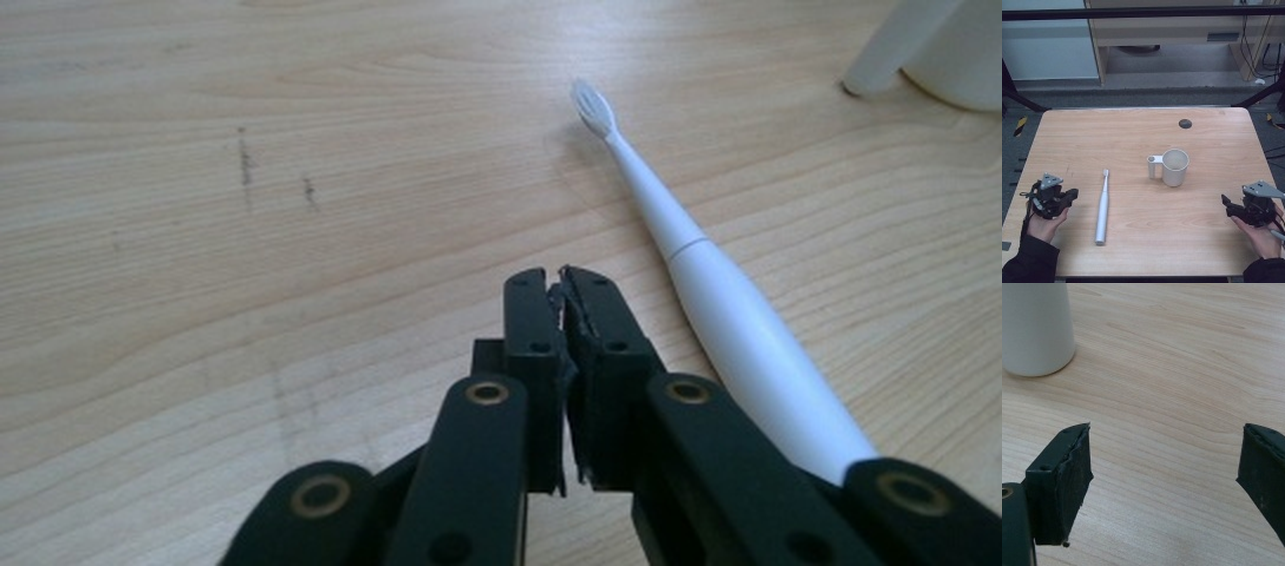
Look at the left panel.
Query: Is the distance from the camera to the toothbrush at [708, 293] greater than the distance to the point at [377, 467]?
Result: yes
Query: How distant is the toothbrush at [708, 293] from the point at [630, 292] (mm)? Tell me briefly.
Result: Roughly 26 millimeters in a straight line.
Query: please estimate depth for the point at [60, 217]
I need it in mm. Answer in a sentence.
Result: It's 172 millimeters away.
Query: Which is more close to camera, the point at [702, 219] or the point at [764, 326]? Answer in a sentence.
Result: The point at [764, 326] sits closer.
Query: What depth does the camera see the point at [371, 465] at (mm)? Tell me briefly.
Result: 142 millimeters or so.
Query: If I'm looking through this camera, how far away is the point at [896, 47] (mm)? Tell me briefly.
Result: Approximately 221 millimeters.
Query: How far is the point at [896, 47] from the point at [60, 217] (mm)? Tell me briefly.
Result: 334 millimeters
